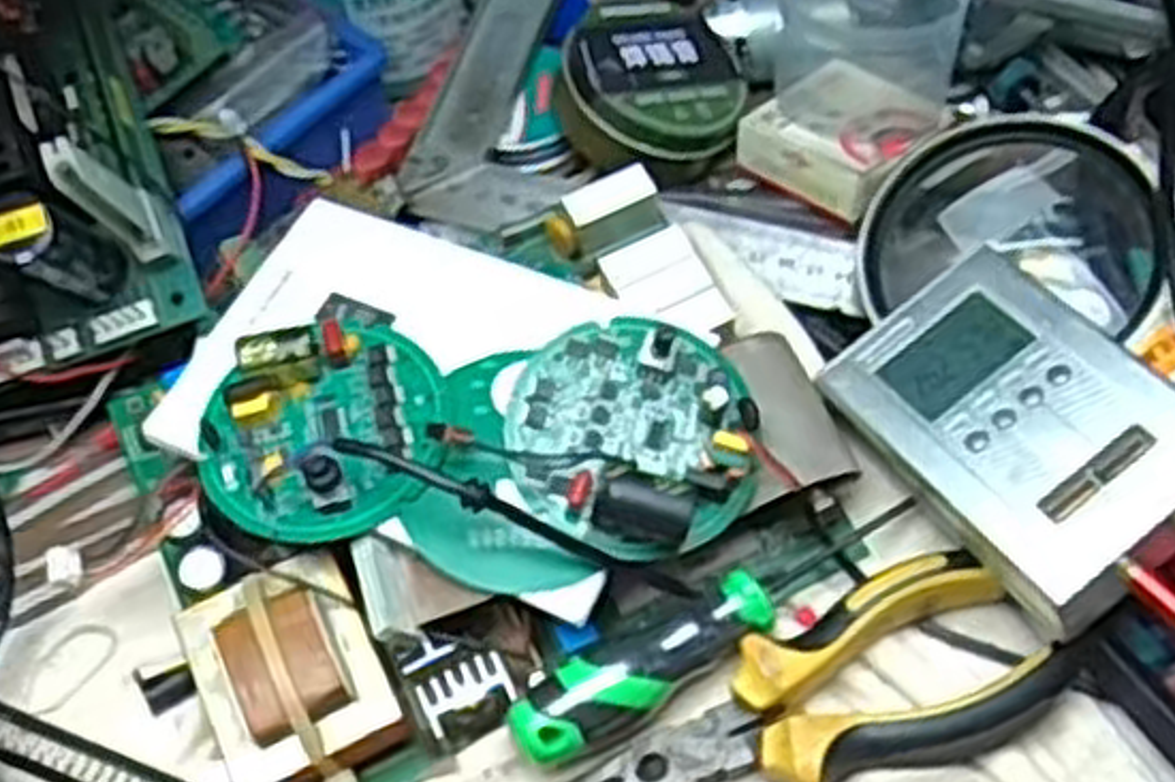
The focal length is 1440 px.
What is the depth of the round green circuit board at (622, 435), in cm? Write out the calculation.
Opposite edges: (502, 427), (756, 427)
Actual size ≈ 7.3 cm
Size in pixels = 756 - 502 = 254 px
Distance = focal length · actual size / size in pixels = 1440 · 7.3 / 254 = 41.4 cm
